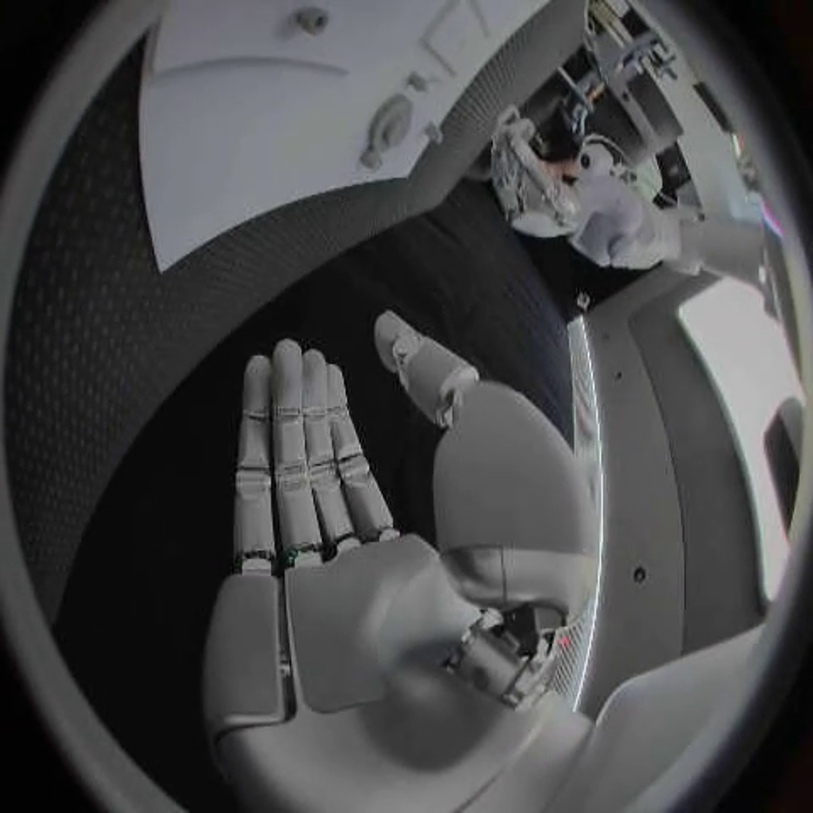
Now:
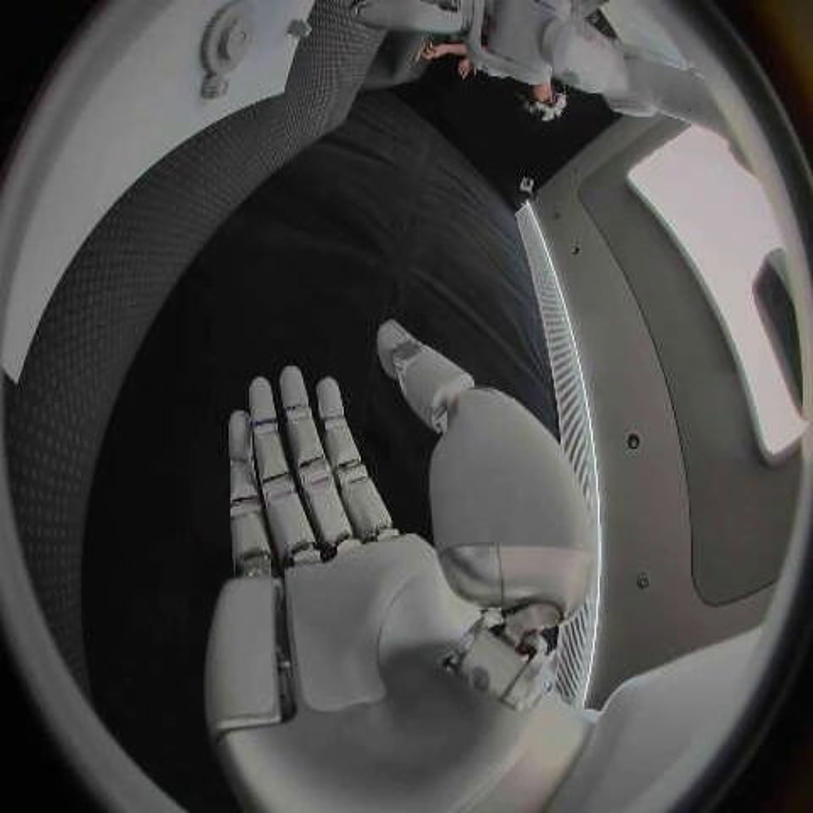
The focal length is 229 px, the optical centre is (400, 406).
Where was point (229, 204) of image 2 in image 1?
[344, 240]
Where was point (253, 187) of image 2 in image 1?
[362, 234]
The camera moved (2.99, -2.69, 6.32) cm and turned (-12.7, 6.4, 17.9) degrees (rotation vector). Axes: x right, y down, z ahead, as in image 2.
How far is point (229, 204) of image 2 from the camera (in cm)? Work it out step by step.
Same point in image 1: (344, 240)
Lens distortion: too large to triangulate
Estimated depth ≈ 22.5 cm
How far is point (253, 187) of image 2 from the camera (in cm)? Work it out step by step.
Same point in image 1: (362, 234)
Lens distortion: too large to triangulate
Estimated depth ≈ 26.2 cm
